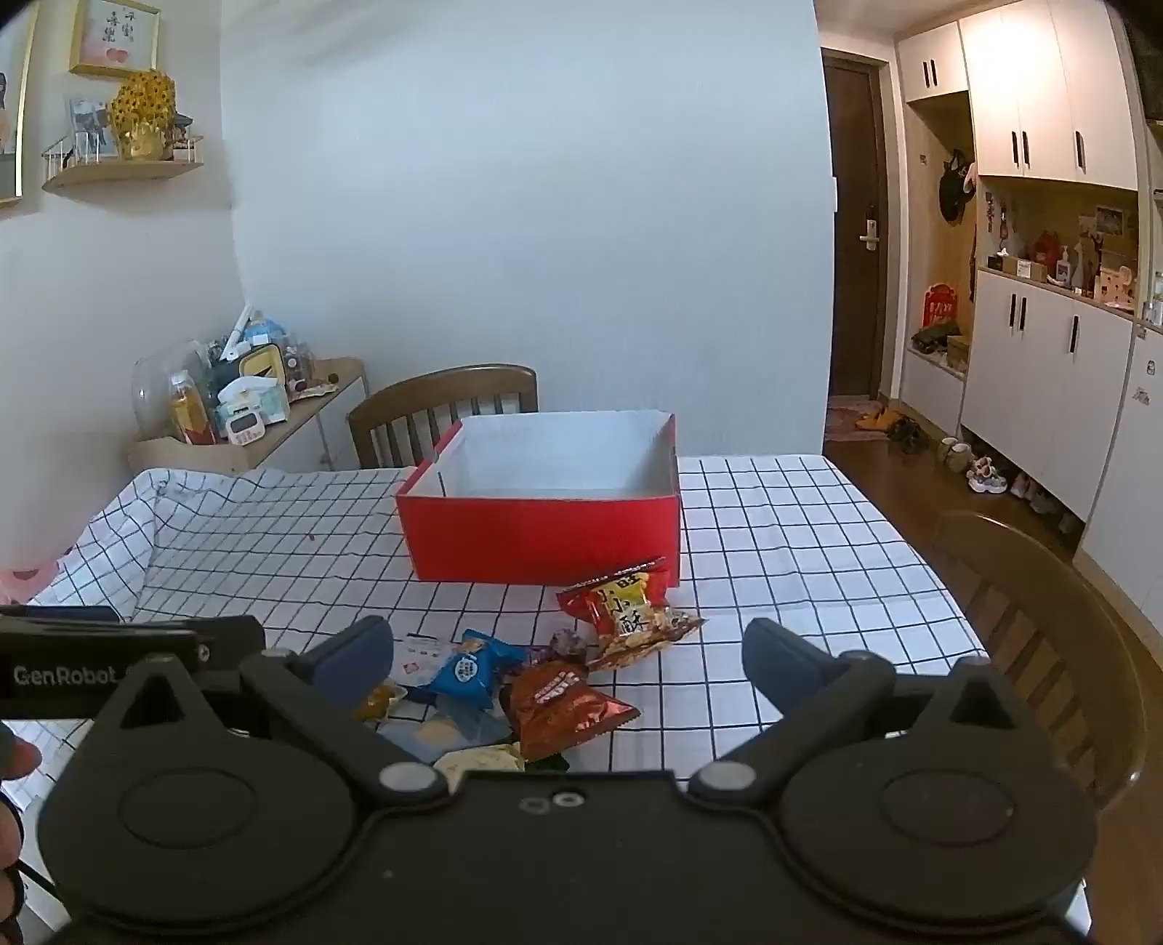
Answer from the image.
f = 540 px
Query: Which is the closer of the two, the red-yellow packet near <629, 614> or the red-brown packet near <560, 701>? Answer in JSON.
Result: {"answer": "red-brown packet"}
Query: 70 cm of clearance, enough for the open red box? Answer in JSON.
Result: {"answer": true}
Query: I want to know how far the open red box near <541, 531> is from the blue packet near <469, 669>. I need it in cm. Answer in JSON.
Result: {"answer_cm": 15.8}
Query: Please estimate how far the red-brown packet near <560, 701> lies from the red-yellow packet near <629, 614>. I need it in cm. Answer in JSON.
Result: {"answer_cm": 10.1}
